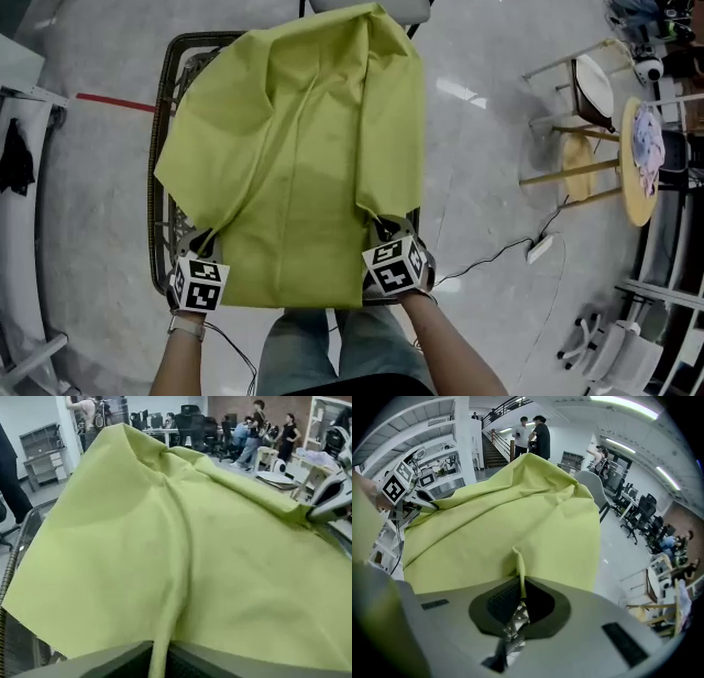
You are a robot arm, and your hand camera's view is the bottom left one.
Compare pixel (228, 457) with pixel (43, 470): which one is closer to the camera?
pixel (43, 470)
Under 0.11 meters from the camera, pixel (25, 524)? True or false?
False.
Distance of pixel (46, 493) from the lens, in m? Just the number.
2.42
I'd like the distance from the camera to pixel (197, 433). Answer in m. Just the number.
2.42
